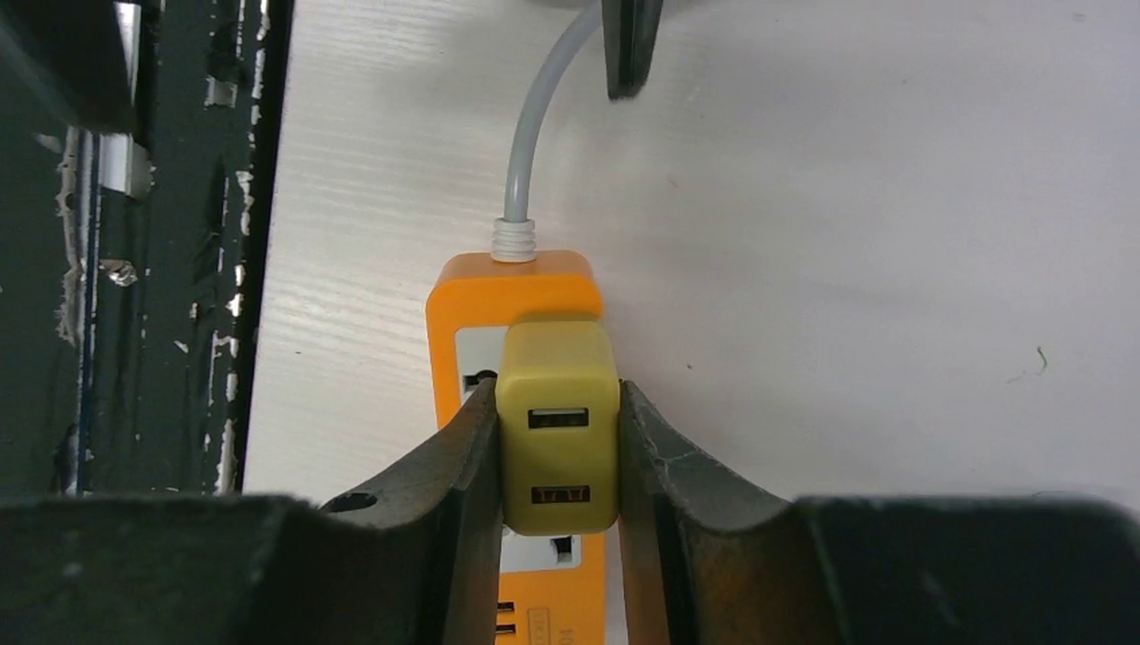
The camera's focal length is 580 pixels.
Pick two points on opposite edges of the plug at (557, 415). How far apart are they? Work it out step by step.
Physical size ≈ 4.9 cm
Edges: (557, 320), (557, 534)
Apparent size = 534 − 320 = 214 px
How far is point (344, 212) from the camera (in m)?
0.225
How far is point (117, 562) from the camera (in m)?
0.033
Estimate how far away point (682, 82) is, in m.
0.213
